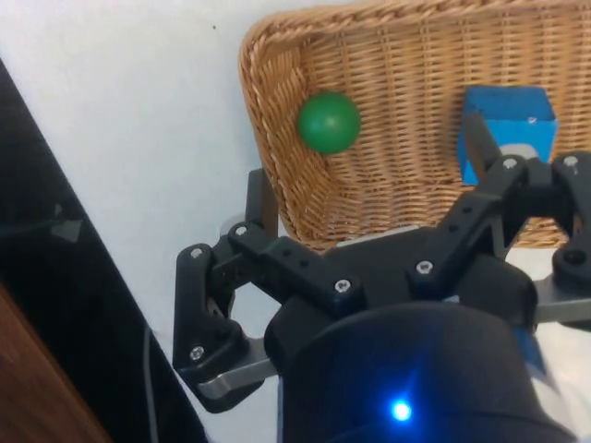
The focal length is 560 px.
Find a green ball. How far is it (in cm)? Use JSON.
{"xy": [329, 120], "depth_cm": 39.4}
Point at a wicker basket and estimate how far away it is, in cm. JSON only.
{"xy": [404, 57], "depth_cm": 38.7}
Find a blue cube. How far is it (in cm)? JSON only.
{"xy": [518, 114], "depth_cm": 35.5}
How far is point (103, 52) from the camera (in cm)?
43.6
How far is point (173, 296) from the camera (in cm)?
60.3
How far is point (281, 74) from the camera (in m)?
0.381
